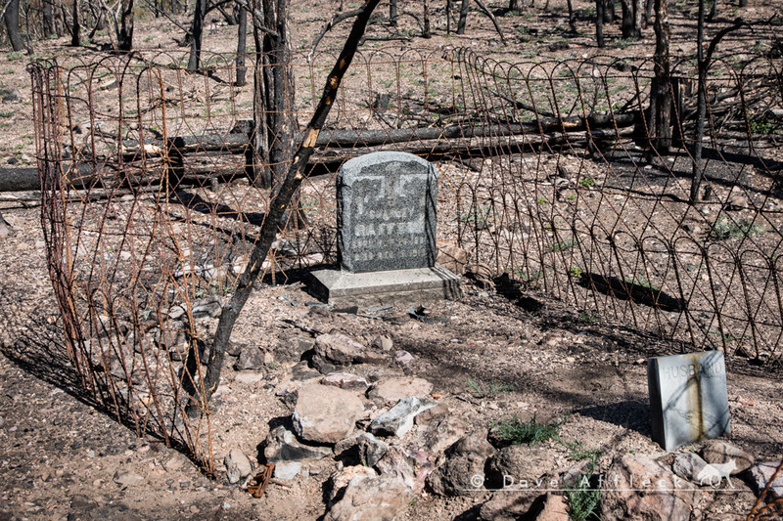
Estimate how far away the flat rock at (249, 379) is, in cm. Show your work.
Endpoints: (234, 378), (263, 378)
True span ~ 19.8 cm
Span in pixels = 263 - 234 = 29 px
Focal length ~ 690 px
Depth = focal length * true span / span in pixels = 690 * 19.8 / 29 = 471.1 cm
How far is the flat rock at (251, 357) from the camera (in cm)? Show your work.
Endpoints: (234, 365), (263, 365)
True span ~ 21.2 cm
Span in pixels = 263 - 234 = 29 px
Depth = focal length * true span / span in pixels = 690 * 21.2 / 29 = 504.4 cm
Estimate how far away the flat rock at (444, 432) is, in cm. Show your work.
Endpoints: (428, 450), (464, 421)
True span ~ 26.5 cm
Span in pixels = sqrt((464 - 428)**2 + (450 - 421)**2) = 46 px
Depth = focal length * true span / span in pixels = 690 * 26.5 / 46 = 397.5 cm
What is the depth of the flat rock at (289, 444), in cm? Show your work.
Endpoints: (264, 453), (331, 448)
True span ~ 38.7 cm
Span in pixels = sqrt((331 - 264)**2 + (453 - 448)**2) = 67 px
Depth = focal length * true span / span in pixels = 690 * 38.7 / 67 = 398.6 cm
